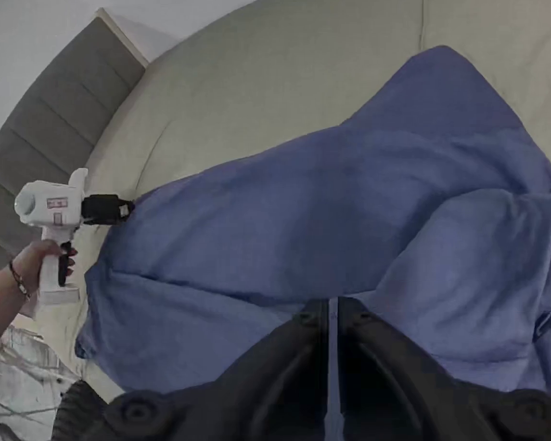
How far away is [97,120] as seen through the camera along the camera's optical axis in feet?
2.90

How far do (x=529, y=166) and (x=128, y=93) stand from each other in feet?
4.29

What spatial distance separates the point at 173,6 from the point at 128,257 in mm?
1011

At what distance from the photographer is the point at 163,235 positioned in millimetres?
374

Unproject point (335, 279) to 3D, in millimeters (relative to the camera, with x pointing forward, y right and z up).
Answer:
(226, 50, -51)

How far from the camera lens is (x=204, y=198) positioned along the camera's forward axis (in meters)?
0.35

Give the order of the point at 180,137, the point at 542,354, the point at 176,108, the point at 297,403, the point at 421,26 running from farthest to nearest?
the point at 176,108, the point at 180,137, the point at 421,26, the point at 542,354, the point at 297,403

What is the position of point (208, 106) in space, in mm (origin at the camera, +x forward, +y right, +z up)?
(494, -138, 216)

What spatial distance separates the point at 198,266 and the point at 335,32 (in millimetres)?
450

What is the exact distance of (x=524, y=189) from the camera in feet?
0.53

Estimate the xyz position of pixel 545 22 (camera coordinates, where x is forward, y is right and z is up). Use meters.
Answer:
(0.193, 0.405, 0.303)

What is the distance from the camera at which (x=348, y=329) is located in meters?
0.09

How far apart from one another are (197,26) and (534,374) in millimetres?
1315

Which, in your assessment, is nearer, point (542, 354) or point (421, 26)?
point (542, 354)

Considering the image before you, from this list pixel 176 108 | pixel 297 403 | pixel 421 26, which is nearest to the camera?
pixel 297 403

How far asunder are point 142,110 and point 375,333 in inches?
33.42

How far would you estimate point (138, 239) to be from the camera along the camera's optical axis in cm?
40.4

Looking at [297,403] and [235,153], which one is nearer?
[297,403]

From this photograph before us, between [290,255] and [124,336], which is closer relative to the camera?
[290,255]

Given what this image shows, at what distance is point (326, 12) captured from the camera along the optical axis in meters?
0.47

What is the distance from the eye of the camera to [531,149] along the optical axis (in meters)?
0.17

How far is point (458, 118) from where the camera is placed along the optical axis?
0.22 metres

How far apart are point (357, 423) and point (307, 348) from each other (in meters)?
0.04
